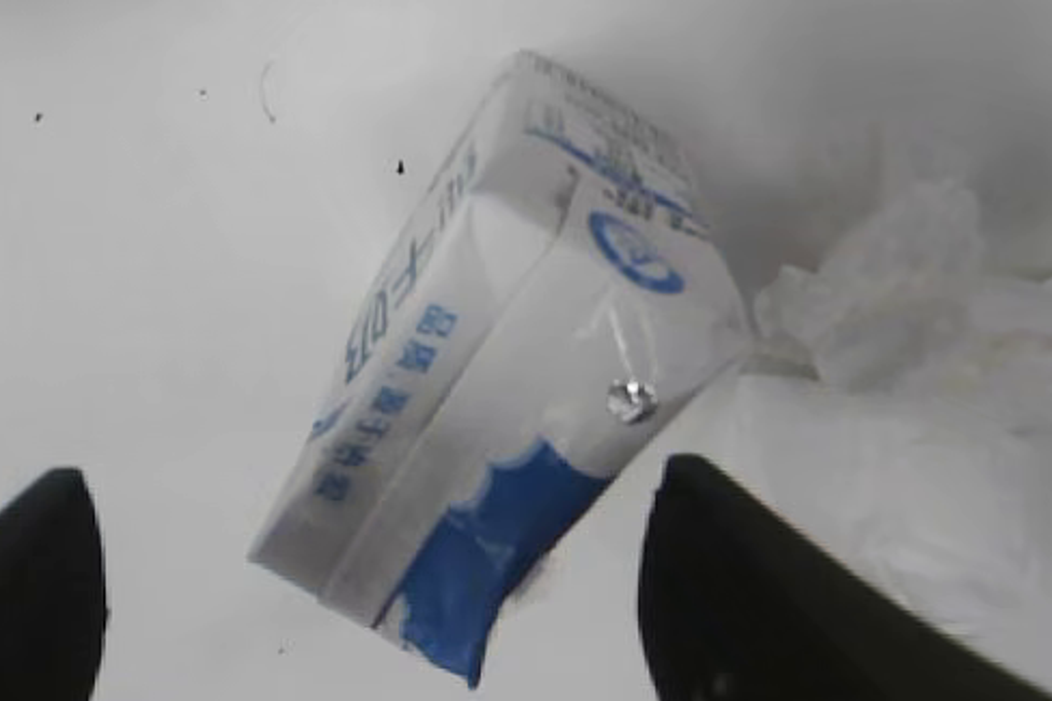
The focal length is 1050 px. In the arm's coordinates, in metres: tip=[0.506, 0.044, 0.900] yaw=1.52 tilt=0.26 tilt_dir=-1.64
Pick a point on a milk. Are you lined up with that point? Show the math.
Milk: pixel (514, 363)
Where the gripper would land: (407, 468)
Offset right in the image ≈ 0.012 m
Offset up in the image ≈ 0.017 m
Image right, in the arm's axes = (cos(yaw), sin(yaw)) = (cos(1.52), sin(1.52)) = (0.051, 0.999)
Image up, in the arm's axes = (-sin(yaw), cos(yaw)) = (-0.999, 0.051)
Move = offset right * image right + offset up * image up = 0.012 * (0.051, 0.999) + 0.017 * (-0.999, 0.051) = (-0.016, 0.013) m
Goal = tip + move = (0.506, 0.044) + (-0.016, 0.013) = (0.490, 0.057) m
Length of the move = sqrt((-0.016)^2 + 0.013^2) = 0.021 m
Lined up (within 0.02 m)? 0.021 >= 0.02, so no
